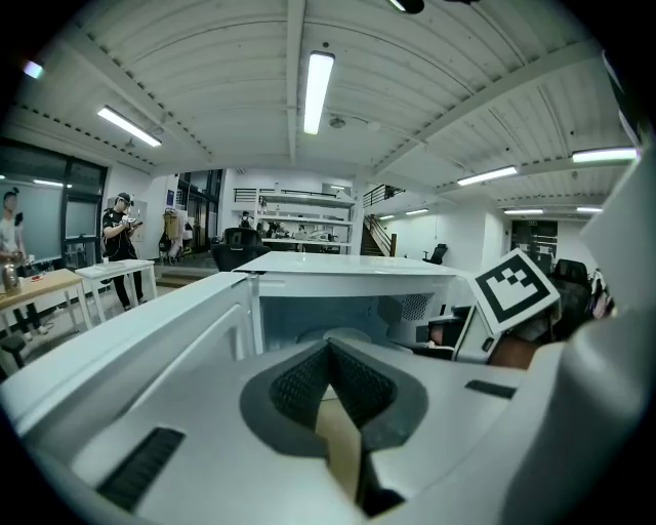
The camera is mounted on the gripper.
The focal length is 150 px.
Estimate depth: the point at <352, 216>. Roughly is fine. Use a full sentence.
The depth of the point at <352, 216> is 3.4 metres.

nearer the camera? the point at <465, 225> or the point at <309, 170>
Use a full sentence.
Looking at the point at <465, 225> and the point at <309, 170>, what sits nearer the lens is the point at <309, 170>.

Looking from the camera, how much further away is the point at <281, 178> than the point at <442, 197>? Roughly is fine. Use a full sentence.
From the camera, the point at <281, 178> is more distant than the point at <442, 197> by 0.9 metres.

Find the distance between the point at <309, 182> and the point at <465, 225>. Roughly is fine. Use a full sentence.
The point at <465, 225> lies at a distance from the point at <309, 182> of about 5.0 metres.

Please give distance of the point at <281, 178> from the point at <354, 234>. Roughly is fine. Use a full sentence.
From the point at <281, 178> to the point at <354, 234> it is 3.3 metres.

Guess how far the point at <309, 182> is from the lens. Roughly is fine. Use a full sentence.
The camera depth at the point at <309, 182> is 4.7 metres.

Estimate how far from the lens the point at <354, 234> is. Roughly is fine. Use a full sentence.
The camera depth at the point at <354, 234> is 3.4 metres.

